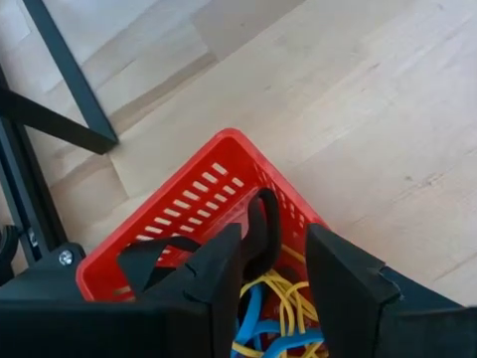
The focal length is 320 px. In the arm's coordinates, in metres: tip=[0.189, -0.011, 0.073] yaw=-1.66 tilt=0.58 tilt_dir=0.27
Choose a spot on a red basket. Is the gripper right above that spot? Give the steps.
Red basket: at (190, 203)
Where the gripper would land: (292, 241)
Gap right in the picture ~ -0.053 m
Gap up in the picture ~ 0.020 m
Picture right, in the arm's axes = (cos(yaw), sin(yaw)) = (cos(-1.66), sin(-1.66)) = (-0.089, -0.996)
Picture up, in the arm's axes = (-sin(yaw), cos(yaw)) = (0.996, -0.089)
Move = gap right * picture right + gap up * picture up = -0.053 * (-0.089, -0.996) + 0.020 * (0.996, -0.089) = (0.025, 0.051) m
Goal = tip + move = (0.189, -0.011) + (0.025, 0.051) = (0.214, 0.040) m
Distance to move = sqrt(0.025**2 + 0.051**2) = 0.057 m
Lined up (within 0.02 m)? 0.057 >= 0.02, so no
